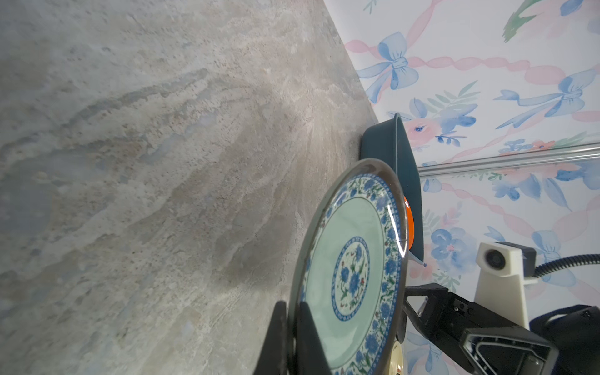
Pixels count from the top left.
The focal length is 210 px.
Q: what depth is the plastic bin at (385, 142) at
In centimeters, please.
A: 37.4 centimetres.
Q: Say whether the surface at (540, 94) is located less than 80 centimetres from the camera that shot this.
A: Yes.
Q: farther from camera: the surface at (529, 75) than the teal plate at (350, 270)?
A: Yes.
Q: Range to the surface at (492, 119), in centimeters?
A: 57.6 centimetres.
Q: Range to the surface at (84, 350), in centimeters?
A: 9.5 centimetres.
